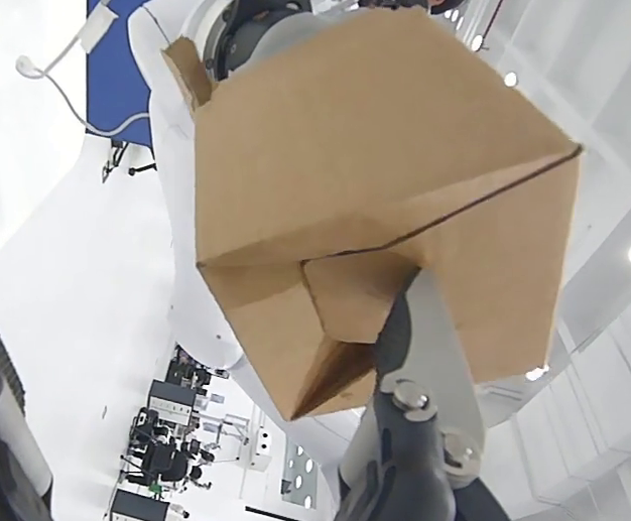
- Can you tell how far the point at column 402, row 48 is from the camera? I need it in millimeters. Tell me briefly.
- The distance between the lens and the point at column 402, row 48 is 149 millimeters.
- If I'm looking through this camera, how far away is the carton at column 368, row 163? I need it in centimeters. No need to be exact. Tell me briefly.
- From the viewpoint of this photo, the carton at column 368, row 163 is 12 centimeters away.
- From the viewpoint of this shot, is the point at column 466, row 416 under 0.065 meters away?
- Nope
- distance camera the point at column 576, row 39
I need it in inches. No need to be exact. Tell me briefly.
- Along the camera's viewing axis, the point at column 576, row 39 is 221 inches out.
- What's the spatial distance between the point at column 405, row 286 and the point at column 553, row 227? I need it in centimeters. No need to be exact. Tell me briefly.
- The point at column 405, row 286 and the point at column 553, row 227 are 3 centimeters apart.
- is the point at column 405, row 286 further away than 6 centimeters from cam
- Yep
